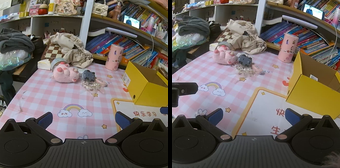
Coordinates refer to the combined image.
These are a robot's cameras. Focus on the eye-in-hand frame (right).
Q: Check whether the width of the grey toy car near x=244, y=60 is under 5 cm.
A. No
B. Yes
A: A
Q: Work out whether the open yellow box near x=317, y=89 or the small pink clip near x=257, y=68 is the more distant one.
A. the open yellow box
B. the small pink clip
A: B
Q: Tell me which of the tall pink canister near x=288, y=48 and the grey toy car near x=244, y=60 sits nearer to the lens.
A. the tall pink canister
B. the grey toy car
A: B
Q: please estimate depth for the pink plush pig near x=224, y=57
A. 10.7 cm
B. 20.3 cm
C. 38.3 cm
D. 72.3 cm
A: C
